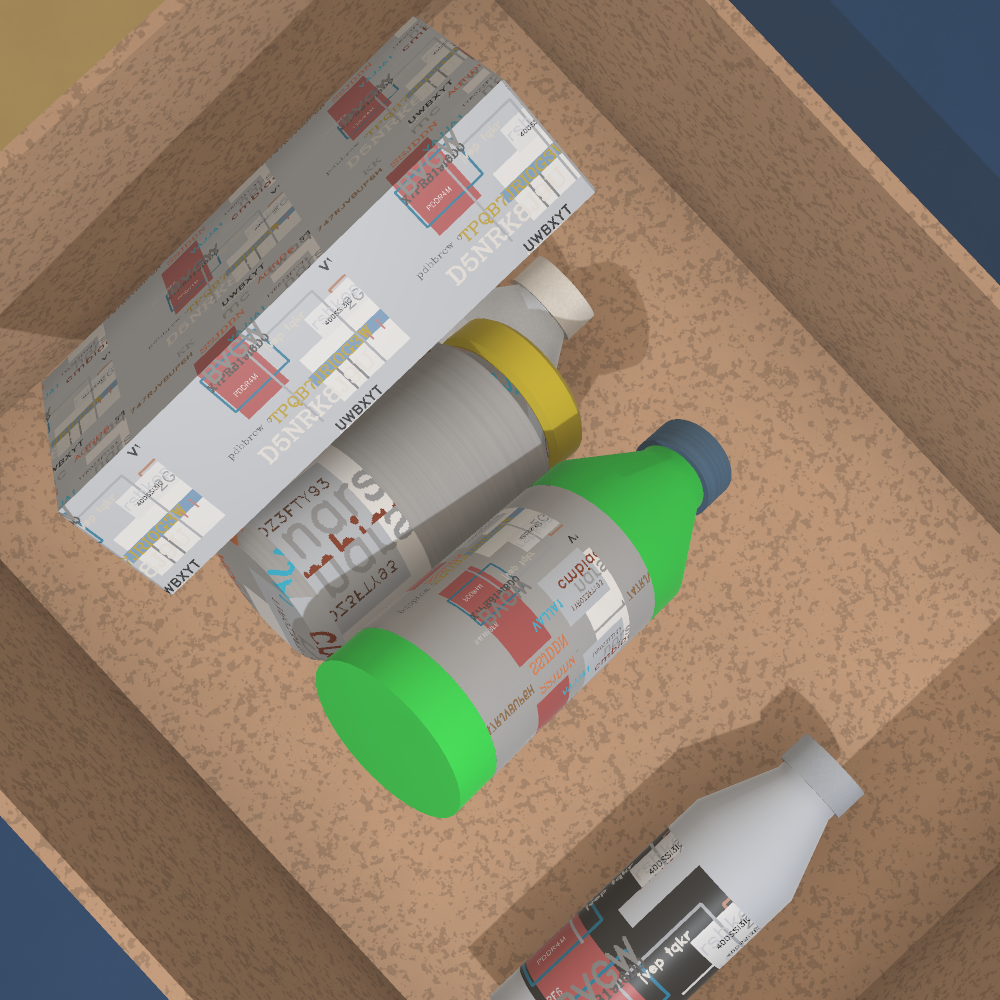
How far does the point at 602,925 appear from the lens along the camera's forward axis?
1.718 ft

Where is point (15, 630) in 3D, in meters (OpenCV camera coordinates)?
(-0.171, 0.046, 0.516)

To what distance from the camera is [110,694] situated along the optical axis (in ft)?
1.806

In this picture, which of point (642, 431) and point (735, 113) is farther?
point (642, 431)

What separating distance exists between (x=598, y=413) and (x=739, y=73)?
17.3 cm

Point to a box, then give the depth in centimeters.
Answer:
[301, 303], 39.7 centimeters

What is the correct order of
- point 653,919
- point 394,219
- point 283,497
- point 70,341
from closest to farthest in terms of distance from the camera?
point 394,219, point 283,497, point 653,919, point 70,341

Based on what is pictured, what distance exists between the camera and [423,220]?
15.63 inches

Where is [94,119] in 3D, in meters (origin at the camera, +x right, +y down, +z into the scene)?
(-0.117, -0.110, 0.421)

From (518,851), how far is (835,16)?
1.151ft

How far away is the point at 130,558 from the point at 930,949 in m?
0.334

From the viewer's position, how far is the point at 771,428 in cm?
57.0

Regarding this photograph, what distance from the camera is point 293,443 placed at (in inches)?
16.39

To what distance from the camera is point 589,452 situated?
1.869ft

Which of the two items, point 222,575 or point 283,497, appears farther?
point 222,575

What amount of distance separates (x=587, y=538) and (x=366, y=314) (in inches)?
3.58

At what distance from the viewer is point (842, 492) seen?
1.867ft

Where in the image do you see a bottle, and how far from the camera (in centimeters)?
(694, 889), 51.6 centimeters

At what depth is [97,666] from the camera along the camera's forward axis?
0.565 m
